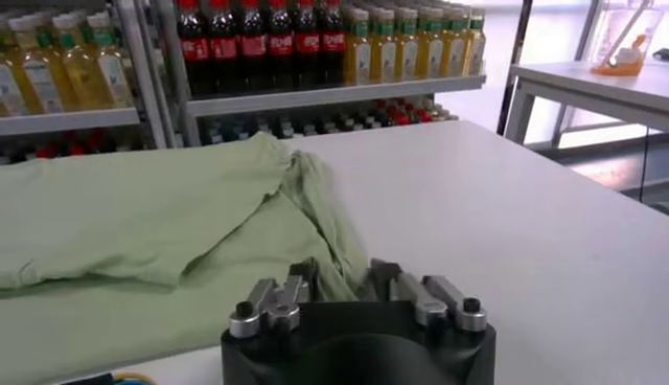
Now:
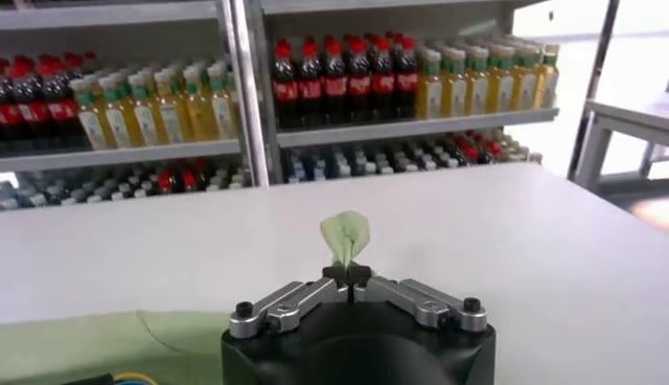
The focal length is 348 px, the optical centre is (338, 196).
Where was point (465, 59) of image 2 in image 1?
[394, 19]
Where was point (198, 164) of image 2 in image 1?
[91, 140]
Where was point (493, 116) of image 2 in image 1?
[424, 83]
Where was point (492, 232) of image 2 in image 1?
[429, 197]
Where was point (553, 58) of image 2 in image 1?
[480, 22]
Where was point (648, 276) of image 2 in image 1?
[598, 237]
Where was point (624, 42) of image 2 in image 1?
[540, 16]
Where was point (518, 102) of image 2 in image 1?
[448, 68]
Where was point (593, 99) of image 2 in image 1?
[517, 65]
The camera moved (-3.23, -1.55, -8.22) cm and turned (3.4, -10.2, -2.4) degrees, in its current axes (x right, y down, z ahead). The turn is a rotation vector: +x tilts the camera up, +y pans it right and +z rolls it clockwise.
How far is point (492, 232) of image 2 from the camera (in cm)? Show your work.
In image 1: (429, 197)
Lens distortion: small
Without the rotation = (429, 197) rotated by (-3.4, 10.2, 2.4) degrees = (499, 224)
Disparity in y = 224 - 232 = -8 px, too small to triangulate
Estimated depth ≈ 38.1 cm
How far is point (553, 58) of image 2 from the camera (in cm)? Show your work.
In image 1: (480, 22)
Lens distortion: small
Without the rotation = (480, 22) rotated by (-3.4, 10.2, 2.4) degrees = (561, 40)
Disparity in y = 40 - 58 = -18 px
Pixels from centre = 40 - 196 = -156 px
Depth = (focal length * move down - pixels from centre * move ahead) / disparity = (348 * (-1.55) - (-156) * (-8.22)) / (-18) = (-539.4 - 1282.32) / (-18) = -1821.72 / (-18) = 101.2 cm
